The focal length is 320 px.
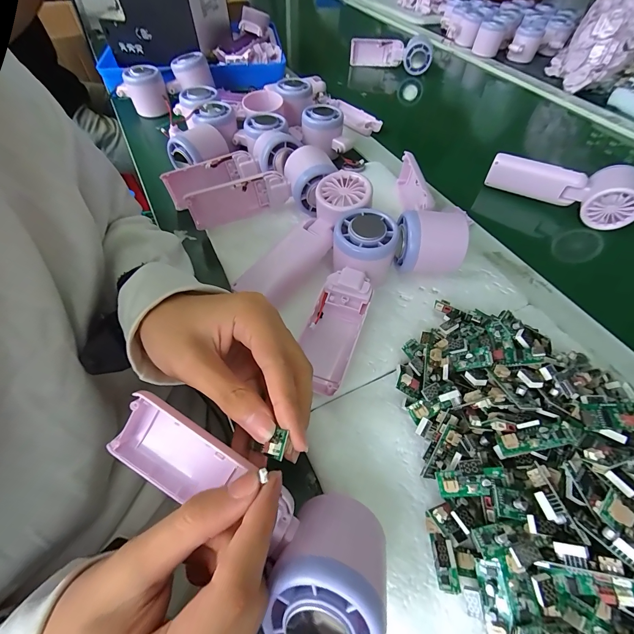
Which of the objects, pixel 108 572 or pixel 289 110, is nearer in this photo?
pixel 108 572

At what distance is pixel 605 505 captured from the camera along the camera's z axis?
151 millimetres

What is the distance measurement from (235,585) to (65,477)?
0.19 m

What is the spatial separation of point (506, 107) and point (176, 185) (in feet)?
2.54

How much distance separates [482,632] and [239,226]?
0.37 m

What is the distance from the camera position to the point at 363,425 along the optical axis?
234 millimetres

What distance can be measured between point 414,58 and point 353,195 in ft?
1.85

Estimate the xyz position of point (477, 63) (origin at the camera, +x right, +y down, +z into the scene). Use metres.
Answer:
(0.354, -0.558, 0.699)

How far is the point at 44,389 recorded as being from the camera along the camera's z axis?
0.706 ft

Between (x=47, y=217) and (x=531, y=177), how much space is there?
1.613 ft

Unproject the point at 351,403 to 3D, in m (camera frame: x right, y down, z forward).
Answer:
(0.027, 0.066, 0.244)

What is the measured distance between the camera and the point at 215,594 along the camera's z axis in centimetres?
12.1

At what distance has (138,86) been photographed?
19.04 inches

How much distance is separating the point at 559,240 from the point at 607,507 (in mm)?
369

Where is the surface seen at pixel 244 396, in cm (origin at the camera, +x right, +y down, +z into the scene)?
(-4.0, 4.4, 17.8)

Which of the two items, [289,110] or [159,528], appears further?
[289,110]

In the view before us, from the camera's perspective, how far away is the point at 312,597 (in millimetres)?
137

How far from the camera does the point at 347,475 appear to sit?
21.5cm

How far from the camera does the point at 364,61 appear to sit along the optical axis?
0.68 m

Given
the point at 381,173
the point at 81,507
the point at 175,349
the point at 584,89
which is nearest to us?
the point at 175,349

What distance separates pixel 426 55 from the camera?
0.61 m

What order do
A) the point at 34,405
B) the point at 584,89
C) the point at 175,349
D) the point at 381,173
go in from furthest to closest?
the point at 584,89 > the point at 381,173 > the point at 34,405 > the point at 175,349
